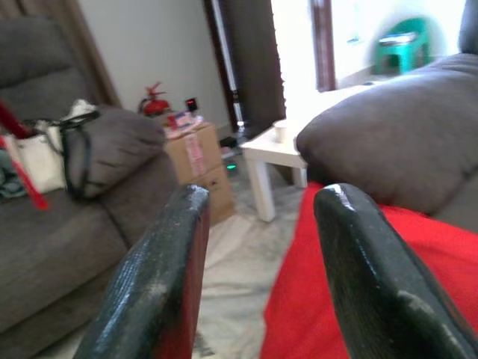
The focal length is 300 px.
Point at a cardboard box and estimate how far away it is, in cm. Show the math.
Pixel: (195, 153)
Endpoints: (186, 135), (206, 172)
Apparent span = sqrt((206 - 186)**2 + (172 - 135)**2) = 42 px
Real span ~ 16.7 cm
Depth = focal length * real span / apparent span = 300 * 16.7 / 42 = 119.3 cm
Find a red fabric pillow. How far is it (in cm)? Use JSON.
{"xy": [301, 321], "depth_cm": 48.3}
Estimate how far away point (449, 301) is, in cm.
5.8
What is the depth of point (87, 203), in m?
0.803
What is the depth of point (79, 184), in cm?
77.3
